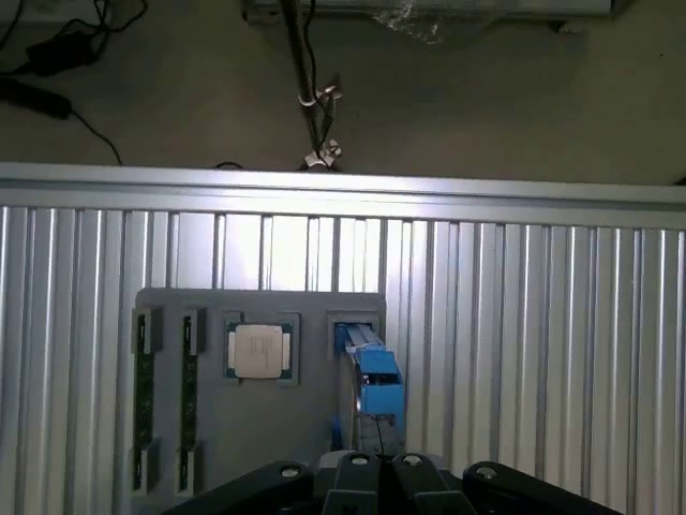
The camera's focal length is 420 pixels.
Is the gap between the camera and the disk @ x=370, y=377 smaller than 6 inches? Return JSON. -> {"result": false}
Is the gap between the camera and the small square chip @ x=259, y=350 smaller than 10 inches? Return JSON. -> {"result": false}
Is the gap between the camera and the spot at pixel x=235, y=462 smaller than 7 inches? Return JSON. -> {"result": false}
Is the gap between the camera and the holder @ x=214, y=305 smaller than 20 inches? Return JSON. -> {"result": true}
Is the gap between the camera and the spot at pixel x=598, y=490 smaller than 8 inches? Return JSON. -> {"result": false}
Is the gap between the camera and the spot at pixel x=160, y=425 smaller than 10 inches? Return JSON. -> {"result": false}
